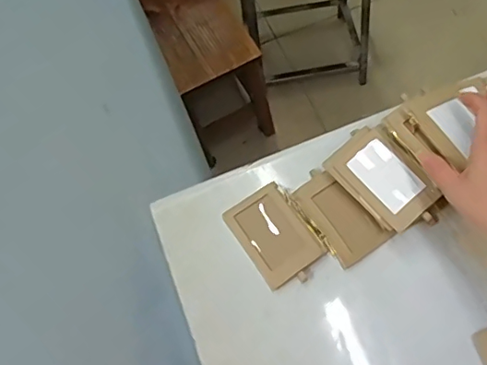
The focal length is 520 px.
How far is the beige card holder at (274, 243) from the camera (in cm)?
59.8
